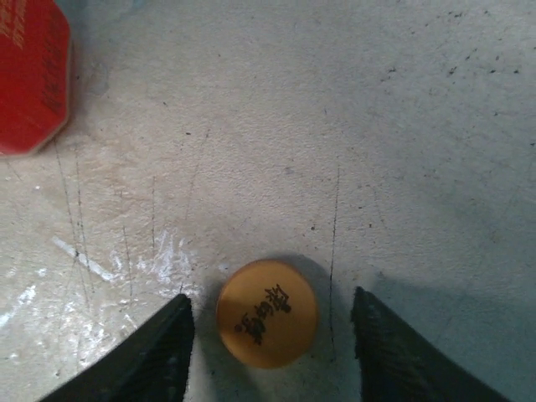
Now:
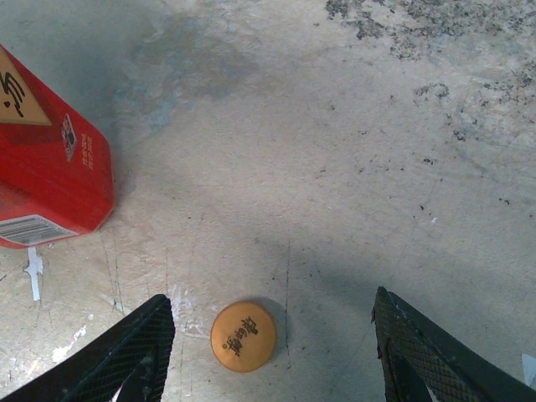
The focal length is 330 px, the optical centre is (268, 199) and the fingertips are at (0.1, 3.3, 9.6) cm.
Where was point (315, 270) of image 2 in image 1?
[377, 219]
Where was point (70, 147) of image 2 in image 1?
out of view
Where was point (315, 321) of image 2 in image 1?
[374, 294]
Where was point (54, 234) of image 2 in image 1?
out of view
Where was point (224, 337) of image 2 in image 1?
[237, 315]
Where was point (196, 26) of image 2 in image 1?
out of view
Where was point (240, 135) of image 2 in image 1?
[267, 13]
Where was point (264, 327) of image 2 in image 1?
[300, 303]
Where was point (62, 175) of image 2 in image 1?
out of view
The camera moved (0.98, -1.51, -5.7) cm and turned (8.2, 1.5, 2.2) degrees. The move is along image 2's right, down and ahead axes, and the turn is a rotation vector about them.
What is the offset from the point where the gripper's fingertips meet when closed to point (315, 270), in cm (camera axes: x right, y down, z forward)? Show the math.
Match in image 1: (377, 219)
Lens distortion: small
With the camera's turn undone = (377, 219) rotated by (-8.2, -1.5, -2.2) degrees = (371, 263)
Parallax in x = 371 - 315 = 56 px
Pixels from centre = 371 - 268 = 103 px
Depth = (focal length * move right - pixels from centre * move ahead) / parallax = (330 * 0.98 - 103 * (-5.7)) / 56 = (323.4 - (-587.1)) / 56 = 910.5 / 56 = 16.3 cm
Right of the camera = (x - centre x) * depth / focal length = (315 - 268) * 16.3 / 330 = 2.3 cm
Down from the camera = (y - centre y) * depth / focal length = (270 - 199) * 16.3 / 330 = 3.5 cm
Offset = (right, down, depth) - fingertips = (2.3, 3.5, 16.3) - (0.1, 3.3, 9.6) = (2.2, 0.2, 6.7) cm
Between the fingers? no
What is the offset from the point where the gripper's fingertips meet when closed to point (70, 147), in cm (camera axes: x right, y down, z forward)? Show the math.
Match in image 1: out of view, so can't triangulate
Estimated depth ≈ 14.3 cm
Right of the camera = (x - centre x) * depth / focal length = (70 - 268) * 14.3 / 330 = -8.6 cm
Down from the camera = (y - centre y) * depth / focal length = (147 - 199) * 14.3 / 330 = -2.3 cm
Offset = (right, down, depth) - fingertips = (-8.6, -2.3, 14.3) - (0.1, 3.3, 9.6) = (-8.7, -5.6, 4.7) cm
Between the fingers? no
